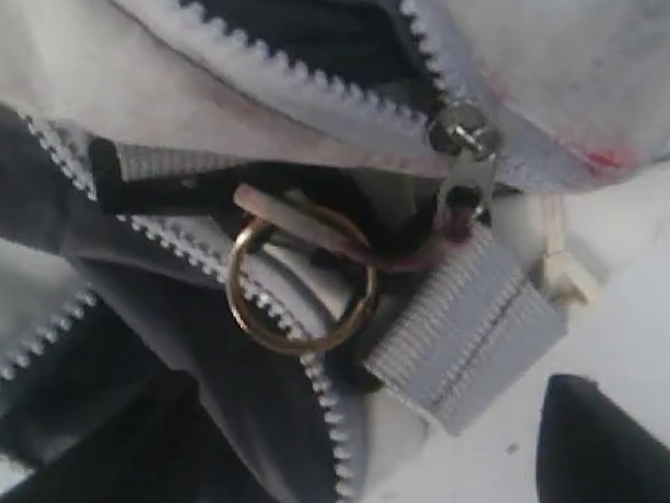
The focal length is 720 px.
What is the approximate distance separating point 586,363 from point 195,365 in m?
0.136

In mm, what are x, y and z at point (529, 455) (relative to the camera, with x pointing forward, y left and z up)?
(218, -58, -61)

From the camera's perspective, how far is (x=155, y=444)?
94 millimetres

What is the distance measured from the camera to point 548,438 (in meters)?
0.114

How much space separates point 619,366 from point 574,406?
139mm

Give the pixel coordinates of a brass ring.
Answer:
(298,289)

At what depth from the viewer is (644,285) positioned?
0.235 metres

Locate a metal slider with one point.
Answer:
(461, 130)

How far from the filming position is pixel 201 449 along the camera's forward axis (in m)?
0.117

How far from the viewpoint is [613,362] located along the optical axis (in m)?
0.229

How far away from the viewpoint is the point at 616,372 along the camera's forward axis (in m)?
0.229

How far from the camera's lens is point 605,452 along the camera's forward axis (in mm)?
93

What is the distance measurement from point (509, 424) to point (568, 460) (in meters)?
0.117

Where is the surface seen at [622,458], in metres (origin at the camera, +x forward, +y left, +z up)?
(0.090, -0.035, -0.025)

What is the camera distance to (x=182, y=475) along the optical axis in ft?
0.347
